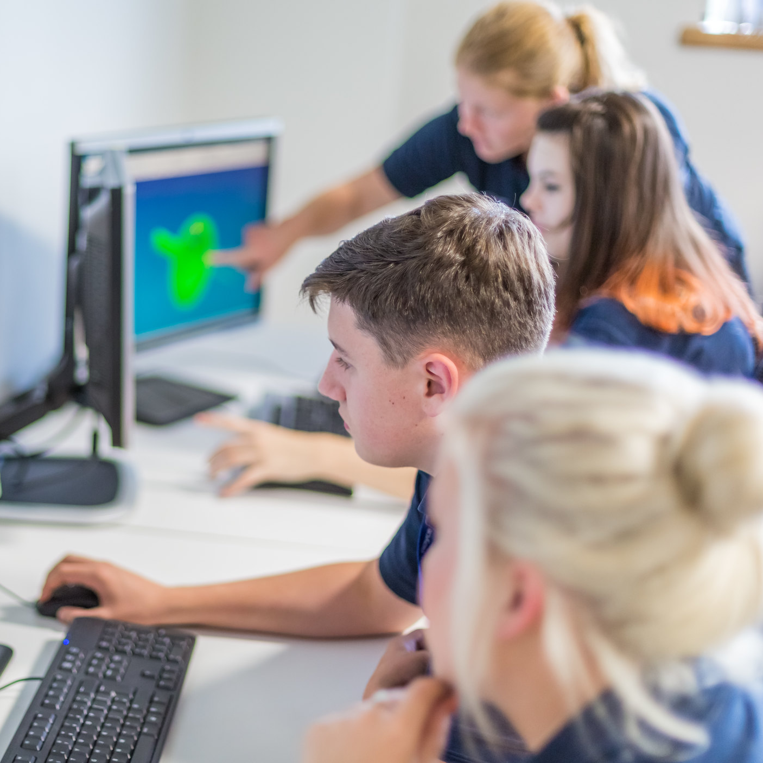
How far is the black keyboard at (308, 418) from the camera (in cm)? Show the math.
Edges: (258, 413), (343, 424)
Real span: about 15.6 cm
Span in pixels = sqrt((343 - 258)^2 + (424 - 413)^2) = 86 px
Focal length: about 930 px
Distance from the camera = focal length * real span / span in pixels = 930 * 15.6 / 86 = 168.7 cm
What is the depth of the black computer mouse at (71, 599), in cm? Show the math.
Edges: (36, 609), (96, 594)
Real span: about 7.4 cm
Span in pixels = sqrt((96 - 36)^2 + (609 - 594)^2) = 62 px
Distance from the camera = focal length * real span / span in pixels = 930 * 7.4 / 62 = 111.0 cm
